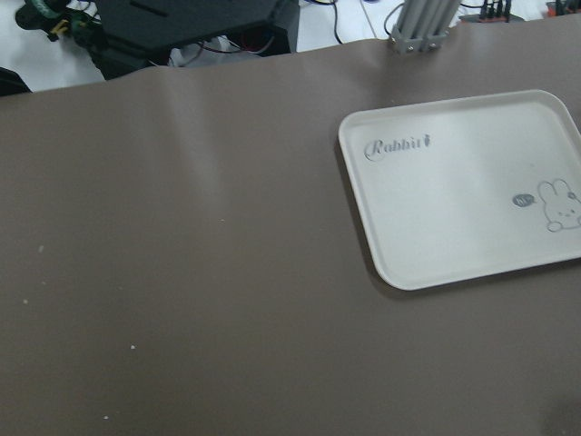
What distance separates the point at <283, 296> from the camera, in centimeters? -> That's 43.9 centimeters.
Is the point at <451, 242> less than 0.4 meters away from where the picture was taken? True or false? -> False
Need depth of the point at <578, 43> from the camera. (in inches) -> About 23.8 inches from the camera.
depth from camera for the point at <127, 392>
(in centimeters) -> I'd say 39.5 centimeters.
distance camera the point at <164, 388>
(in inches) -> Roughly 15.7 inches from the viewpoint.
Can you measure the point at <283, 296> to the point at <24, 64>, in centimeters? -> About 54.4 centimeters, straight-line.
